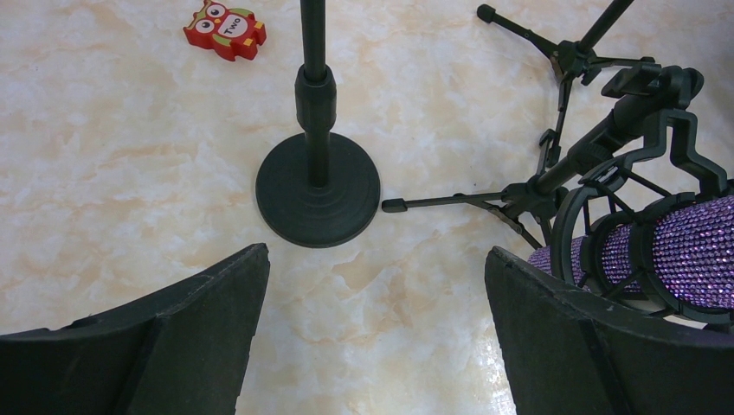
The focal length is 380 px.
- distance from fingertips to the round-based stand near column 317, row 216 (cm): 17.3
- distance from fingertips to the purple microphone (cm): 13.2
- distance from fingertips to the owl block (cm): 33.3
